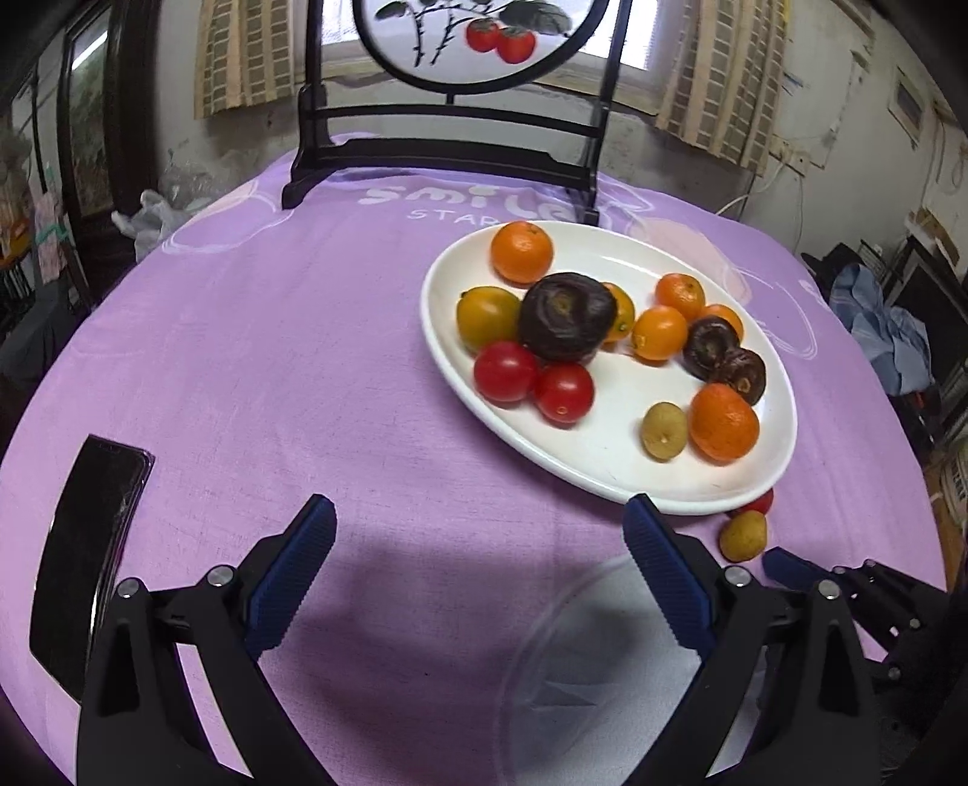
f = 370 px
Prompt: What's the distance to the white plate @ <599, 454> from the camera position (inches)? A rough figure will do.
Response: 7

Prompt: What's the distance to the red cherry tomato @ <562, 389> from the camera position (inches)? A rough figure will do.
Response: 7

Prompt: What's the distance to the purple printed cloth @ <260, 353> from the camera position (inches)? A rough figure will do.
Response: 8

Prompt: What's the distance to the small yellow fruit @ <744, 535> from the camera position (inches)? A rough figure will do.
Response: 5

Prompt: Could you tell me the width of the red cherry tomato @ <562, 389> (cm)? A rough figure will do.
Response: 3

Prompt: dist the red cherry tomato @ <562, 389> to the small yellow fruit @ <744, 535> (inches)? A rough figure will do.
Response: 5

